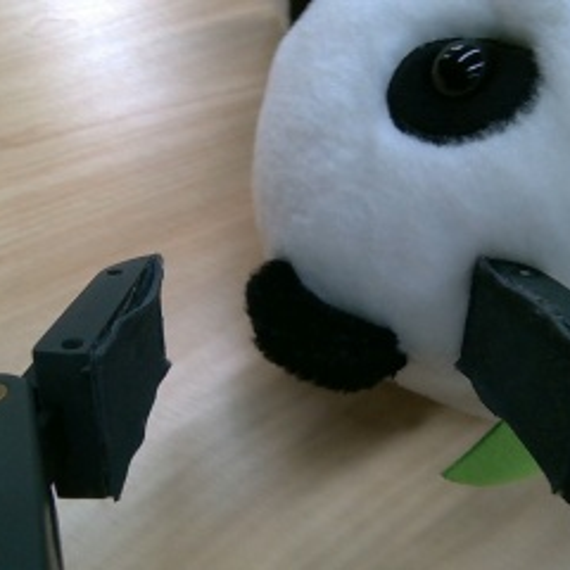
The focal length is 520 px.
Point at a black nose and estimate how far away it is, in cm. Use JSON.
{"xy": [319, 340], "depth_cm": 10.3}
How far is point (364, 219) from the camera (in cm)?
10.1
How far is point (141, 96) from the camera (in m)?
0.202
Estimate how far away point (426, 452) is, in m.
0.145
